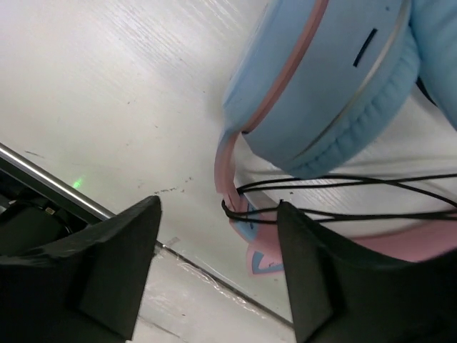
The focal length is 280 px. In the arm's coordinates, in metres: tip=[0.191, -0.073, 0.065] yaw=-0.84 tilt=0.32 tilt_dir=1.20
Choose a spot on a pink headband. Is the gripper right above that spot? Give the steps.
Pink headband: at (227, 168)
Going straight down, the gripper lands at: (224, 180)
Offset right in the picture ≈ 0.002 m
Offset up in the picture ≈ 0.009 m
Picture right, in the arm's axes = (cos(yaw), sin(yaw)) = (cos(-0.84), sin(-0.84)) = (0.667, -0.745)
Picture up, in the arm's axes = (-sin(yaw), cos(yaw)) = (0.745, 0.667)
Move = offset right · picture right + offset up · picture up = 0.002 · (0.667, -0.745) + 0.009 · (0.745, 0.667) = (0.008, 0.005) m
Target = tip + move = (0.191, -0.073) + (0.008, 0.005) = (0.199, -0.068) m
Length of the move = √(0.008² + 0.005²) = 0.009 m
Lined up (within 0.02 m)? 0.009 < 0.02, so yes
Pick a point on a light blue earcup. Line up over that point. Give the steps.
Light blue earcup: at (321, 79)
Going straight down, the gripper lands at: (224, 180)
Offset right in the picture ≈ 0.039 m
Offset up in the picture ≈ 0.072 m
Picture right, in the arm's axes = (cos(yaw), sin(yaw)) = (cos(-0.84), sin(-0.84)) = (0.667, -0.745)
Picture up, in the arm's axes = (-sin(yaw), cos(yaw)) = (0.745, 0.667)
Move = offset right · picture right + offset up · picture up = 0.039 · (0.667, -0.745) + 0.072 · (0.745, 0.667) = (0.080, 0.019) m
Target = tip + move = (0.191, -0.073) + (0.080, 0.019) = (0.271, -0.054) m
Length of the move = √(0.080² + 0.019²) = 0.082 m
Lined up before moving (within 0.02 m)? 0.082 ≥ 0.02, so no
